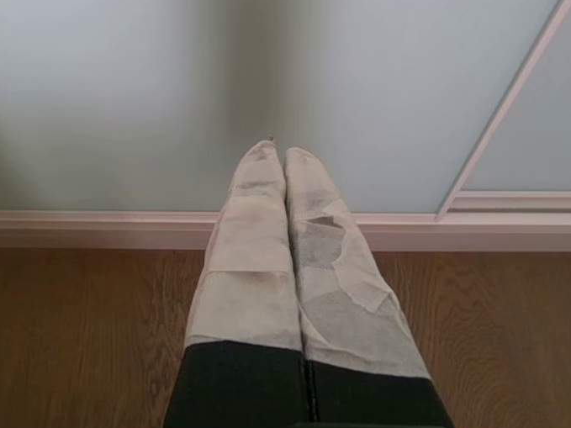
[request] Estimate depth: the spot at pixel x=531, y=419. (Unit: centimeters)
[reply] 80.6 centimeters
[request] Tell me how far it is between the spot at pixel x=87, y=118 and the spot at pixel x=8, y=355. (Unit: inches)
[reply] 14.9 inches
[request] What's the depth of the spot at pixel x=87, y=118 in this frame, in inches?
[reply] 24.3 inches
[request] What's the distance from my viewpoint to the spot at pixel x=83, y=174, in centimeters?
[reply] 70.9 centimeters
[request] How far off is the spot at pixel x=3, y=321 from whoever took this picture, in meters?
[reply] 0.772 meters
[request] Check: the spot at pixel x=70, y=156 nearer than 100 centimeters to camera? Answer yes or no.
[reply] Yes
